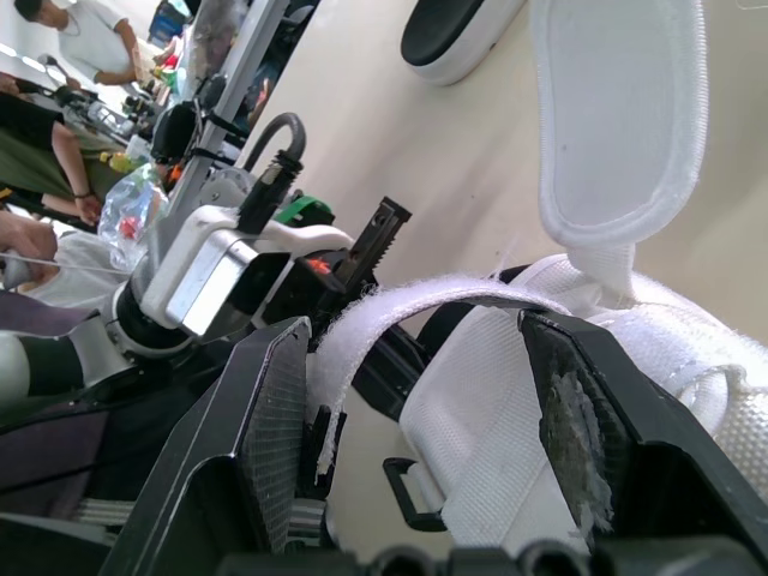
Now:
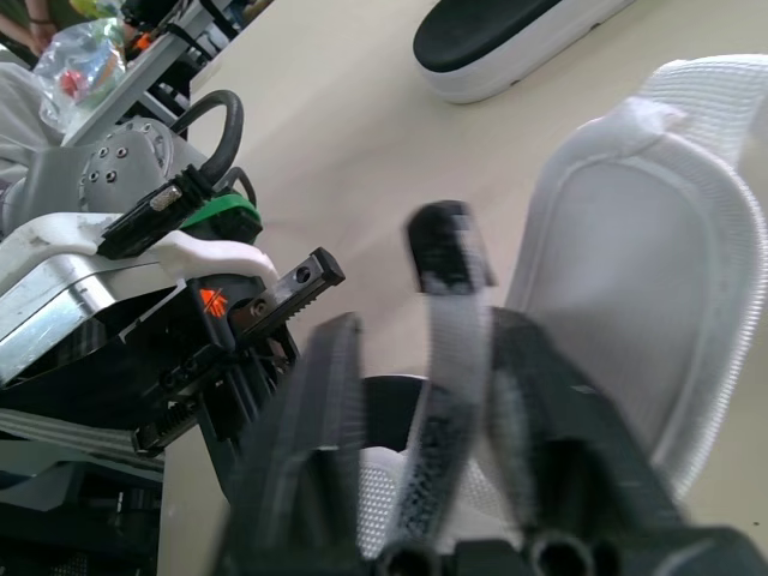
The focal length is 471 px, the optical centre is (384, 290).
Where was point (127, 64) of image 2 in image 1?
[168, 194]
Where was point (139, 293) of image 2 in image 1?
[271, 251]
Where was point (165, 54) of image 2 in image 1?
[195, 175]
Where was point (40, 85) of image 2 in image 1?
[106, 239]
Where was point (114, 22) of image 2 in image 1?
[148, 166]
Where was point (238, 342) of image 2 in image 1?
[346, 287]
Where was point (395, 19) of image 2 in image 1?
[379, 51]
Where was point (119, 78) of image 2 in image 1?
[166, 207]
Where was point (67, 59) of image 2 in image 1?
[121, 210]
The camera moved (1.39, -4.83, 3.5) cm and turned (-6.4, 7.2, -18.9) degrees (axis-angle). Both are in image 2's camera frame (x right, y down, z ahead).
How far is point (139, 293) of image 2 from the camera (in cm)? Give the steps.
In image 1: (271, 251)
Lens distortion: small
Without the rotation = (271, 251) rotated by (6.4, -7.2, 18.9) degrees = (233, 149)
Disparity in y = 149 - 293 = -144 px
Pixels from centre = 149 - 290 = -141 px
Depth = (focal length · move down - pixels from centre · move ahead) / disparity = (471 · (-4.83) - (-141) · 3.5) / (-144) = (-2274.93 - (-493.5)) / (-144) = -1781.43 / (-144) = 12.4 cm
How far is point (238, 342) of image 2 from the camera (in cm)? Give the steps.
In image 1: (346, 287)
Lens distortion: small
Without the rotation = (346, 287) rotated by (6.4, -7.2, 18.9) degrees = (298, 212)
Disparity in y = 212 - 342 = -130 px
Pixels from centre = 212 - 290 = -78 px
Depth = (focal length · move down - pixels from centre · move ahead) / disparity = (471 · (-4.83) - (-78) · 3.5) / (-130) = (-2274.93 - (-273)) / (-130) = -2001.93 / (-130) = 15.4 cm
